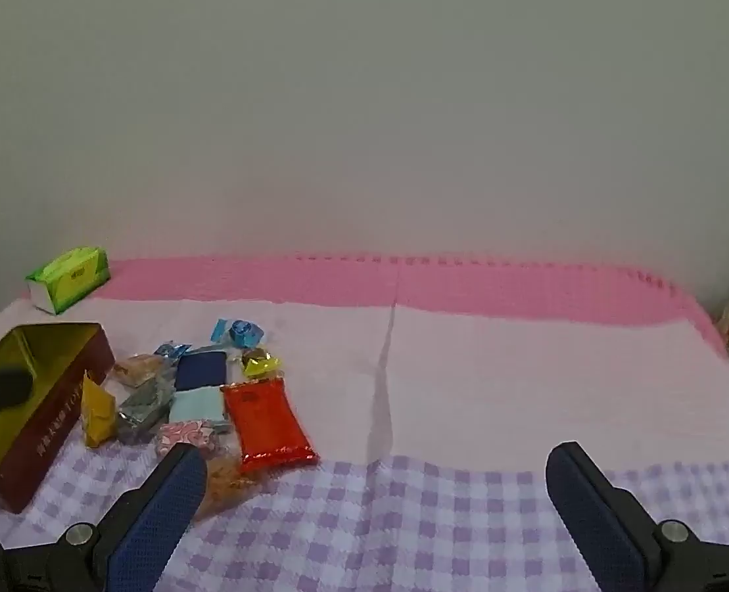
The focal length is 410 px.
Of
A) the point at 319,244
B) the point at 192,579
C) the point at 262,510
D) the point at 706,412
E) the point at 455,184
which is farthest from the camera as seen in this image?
the point at 319,244

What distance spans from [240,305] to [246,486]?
295 mm

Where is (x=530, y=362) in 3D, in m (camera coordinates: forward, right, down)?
(0.410, 0.181, 0.070)

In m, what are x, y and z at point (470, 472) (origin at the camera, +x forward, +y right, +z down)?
(0.285, 0.082, 0.136)

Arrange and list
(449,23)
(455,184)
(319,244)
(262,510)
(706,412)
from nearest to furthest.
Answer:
(262,510) < (706,412) < (449,23) < (455,184) < (319,244)

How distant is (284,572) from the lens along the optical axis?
211mm

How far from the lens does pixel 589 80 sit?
1.569 ft

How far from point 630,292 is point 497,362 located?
319 mm

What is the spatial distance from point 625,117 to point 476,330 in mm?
428

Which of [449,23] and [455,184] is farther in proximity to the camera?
[455,184]

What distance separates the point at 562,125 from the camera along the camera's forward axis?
0.521 m

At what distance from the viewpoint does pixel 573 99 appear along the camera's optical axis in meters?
0.498

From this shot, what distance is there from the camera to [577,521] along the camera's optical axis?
0.075 metres

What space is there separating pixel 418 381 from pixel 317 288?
9.31 inches

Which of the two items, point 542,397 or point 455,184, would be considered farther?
point 455,184

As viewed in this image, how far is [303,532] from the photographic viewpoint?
0.788 feet

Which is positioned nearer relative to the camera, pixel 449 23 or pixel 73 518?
pixel 73 518

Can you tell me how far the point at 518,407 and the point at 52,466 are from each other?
17.58 inches

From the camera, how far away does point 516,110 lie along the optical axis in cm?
52.2

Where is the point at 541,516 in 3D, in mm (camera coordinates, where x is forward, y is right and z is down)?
(242, 129, 158)

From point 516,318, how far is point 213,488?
15.87 inches

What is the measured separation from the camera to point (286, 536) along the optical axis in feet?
0.777

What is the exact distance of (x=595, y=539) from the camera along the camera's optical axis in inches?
2.60
